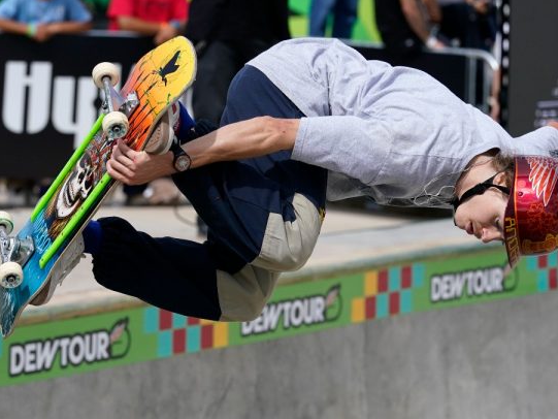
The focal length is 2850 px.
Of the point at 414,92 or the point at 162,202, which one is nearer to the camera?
the point at 414,92

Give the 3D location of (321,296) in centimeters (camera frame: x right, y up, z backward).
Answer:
(20, -42, -1368)

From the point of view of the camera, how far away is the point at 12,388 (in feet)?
36.8

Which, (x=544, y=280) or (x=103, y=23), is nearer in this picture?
(x=544, y=280)

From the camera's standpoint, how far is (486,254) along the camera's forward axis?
599 inches

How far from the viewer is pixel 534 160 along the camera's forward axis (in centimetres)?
915

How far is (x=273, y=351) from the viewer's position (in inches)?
526

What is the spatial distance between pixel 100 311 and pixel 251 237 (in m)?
2.58

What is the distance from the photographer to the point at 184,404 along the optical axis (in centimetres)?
1253

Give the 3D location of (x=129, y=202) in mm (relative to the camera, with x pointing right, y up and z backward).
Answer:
(-1052, 47, -20037)

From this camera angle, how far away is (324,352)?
541 inches

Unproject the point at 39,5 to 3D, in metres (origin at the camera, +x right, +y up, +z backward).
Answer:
(-1.61, 1.37, -19.16)

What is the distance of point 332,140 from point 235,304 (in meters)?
1.40

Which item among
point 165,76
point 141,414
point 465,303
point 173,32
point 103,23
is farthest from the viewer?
point 103,23

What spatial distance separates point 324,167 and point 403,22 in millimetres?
9433

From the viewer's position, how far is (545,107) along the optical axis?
1768 centimetres

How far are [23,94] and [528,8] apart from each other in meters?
3.54

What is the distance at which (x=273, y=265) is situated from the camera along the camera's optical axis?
30.9 ft

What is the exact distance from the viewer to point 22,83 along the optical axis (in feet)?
61.9

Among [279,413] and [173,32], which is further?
[173,32]

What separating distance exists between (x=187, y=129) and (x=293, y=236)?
1.67 ft

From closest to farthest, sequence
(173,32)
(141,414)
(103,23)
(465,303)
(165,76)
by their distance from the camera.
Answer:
(165,76), (141,414), (465,303), (173,32), (103,23)

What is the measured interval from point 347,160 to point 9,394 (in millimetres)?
2706
